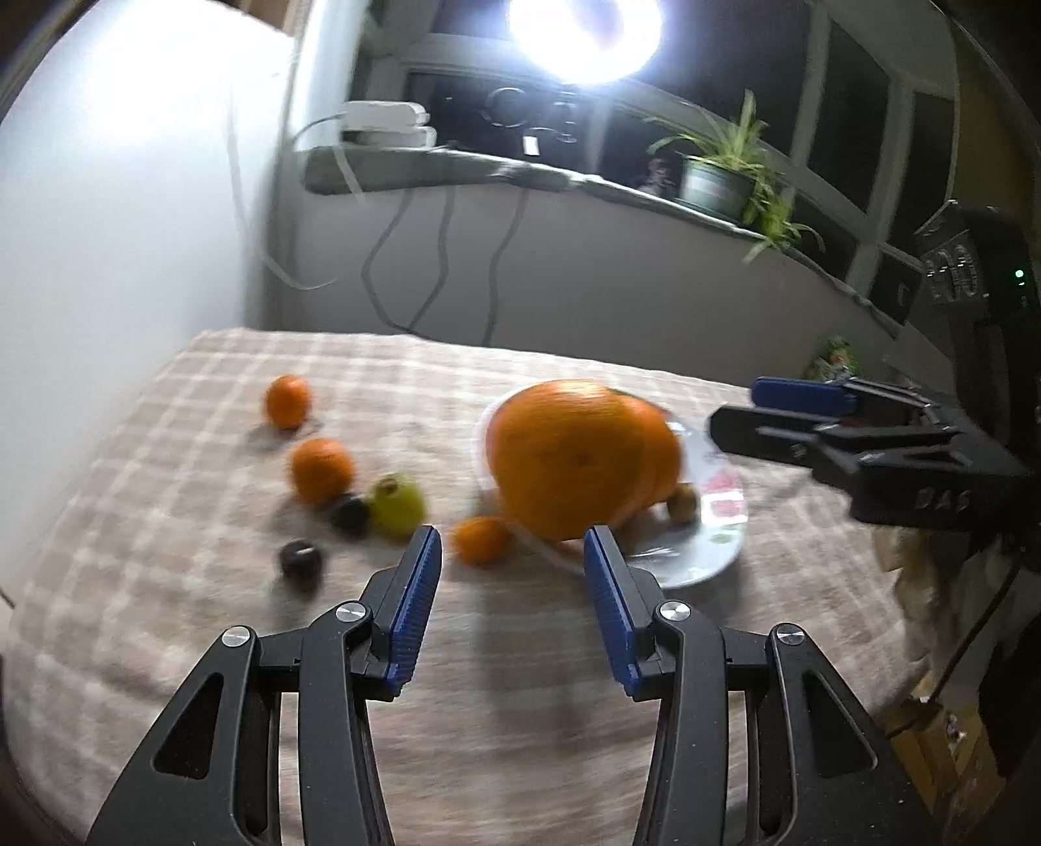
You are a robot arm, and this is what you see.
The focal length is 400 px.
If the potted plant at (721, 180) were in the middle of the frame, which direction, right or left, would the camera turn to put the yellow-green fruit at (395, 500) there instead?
Left
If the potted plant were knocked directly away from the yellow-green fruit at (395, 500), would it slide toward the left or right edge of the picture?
Right
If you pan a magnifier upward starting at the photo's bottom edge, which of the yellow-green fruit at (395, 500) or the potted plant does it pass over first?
The yellow-green fruit
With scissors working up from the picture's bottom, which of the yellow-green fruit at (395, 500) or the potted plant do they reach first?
The yellow-green fruit
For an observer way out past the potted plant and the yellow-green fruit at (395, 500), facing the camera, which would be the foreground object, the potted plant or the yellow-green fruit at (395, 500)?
The potted plant
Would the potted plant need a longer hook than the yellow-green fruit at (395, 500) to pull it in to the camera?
Yes
